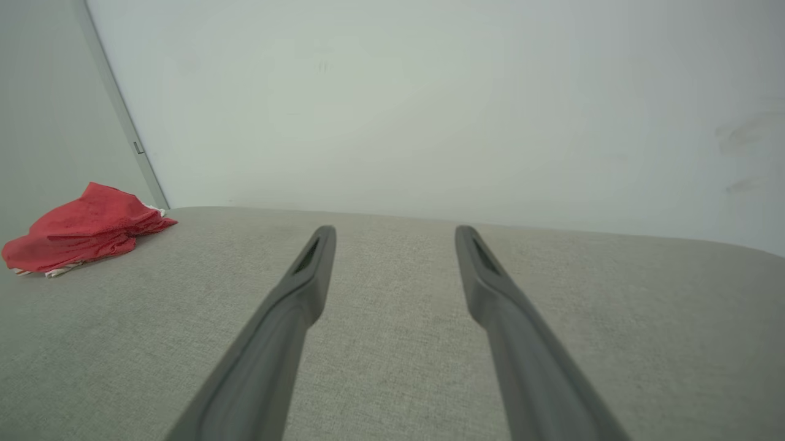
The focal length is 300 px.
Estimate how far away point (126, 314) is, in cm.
31.8
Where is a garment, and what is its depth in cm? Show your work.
Pixel: (86, 229)
Endpoints: (67, 203), (101, 259)
Size in the image = sqrt((101 - 67)^2 + (259 - 203)^2) = 66 px
Physical size ≈ 9.2 cm
Depth = focal length * physical size / size in the image = 300 * 9.2 / 66 = 41.8 cm
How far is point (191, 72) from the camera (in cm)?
71.5
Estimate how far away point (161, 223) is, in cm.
52.2
